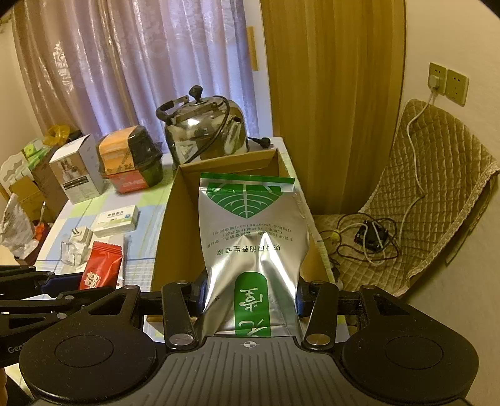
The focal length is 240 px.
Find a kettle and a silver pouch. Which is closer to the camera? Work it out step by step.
Kettle: pixel (207, 127), depth ≈ 52.6 cm
Silver pouch: pixel (252, 223), depth ≈ 12.7 cm
Comparison: 12.7 < 52.6
Closer: silver pouch
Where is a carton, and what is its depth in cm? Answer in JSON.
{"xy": [73, 164], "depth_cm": 55.9}
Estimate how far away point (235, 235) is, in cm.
12.1
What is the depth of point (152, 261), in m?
0.46
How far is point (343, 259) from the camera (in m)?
0.77
